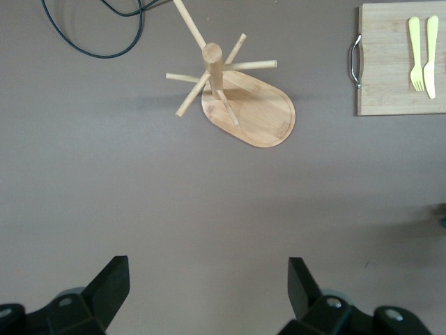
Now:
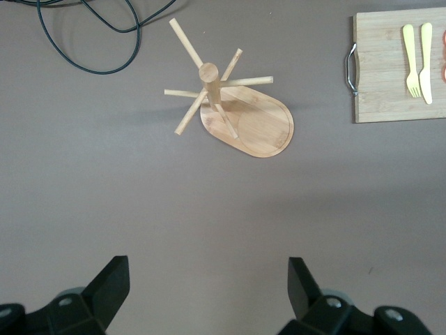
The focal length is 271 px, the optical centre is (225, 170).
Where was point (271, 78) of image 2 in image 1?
[275, 62]
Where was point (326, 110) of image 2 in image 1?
[328, 102]
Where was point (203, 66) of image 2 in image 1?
[206, 46]
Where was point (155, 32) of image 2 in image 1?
[158, 17]
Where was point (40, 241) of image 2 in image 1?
[36, 225]
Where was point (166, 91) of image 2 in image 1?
[167, 75]
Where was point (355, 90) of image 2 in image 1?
[358, 82]
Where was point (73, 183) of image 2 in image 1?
[71, 167]
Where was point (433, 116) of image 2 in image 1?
[435, 111]
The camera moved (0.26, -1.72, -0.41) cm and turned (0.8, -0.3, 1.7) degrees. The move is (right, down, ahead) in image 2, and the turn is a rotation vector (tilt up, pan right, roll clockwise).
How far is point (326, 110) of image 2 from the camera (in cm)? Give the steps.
Match in image 1: (328, 102)
Lens distortion: small
With the camera's turn undone = (328, 102) rotated by (-0.8, 0.3, -1.7) degrees = (327, 103)
Shift in y = 103 − 110 = -7 px, too small to triangulate
Depth by eye ≈ 61.9 cm
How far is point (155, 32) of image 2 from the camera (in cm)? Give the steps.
Match in image 1: (158, 17)
Lens distortion: small
With the camera's turn undone = (158, 17) rotated by (-0.8, 0.3, -1.7) degrees = (156, 24)
Shift in y = 24 − 32 = -8 px, too small to triangulate
Depth by eye ≈ 60.4 cm
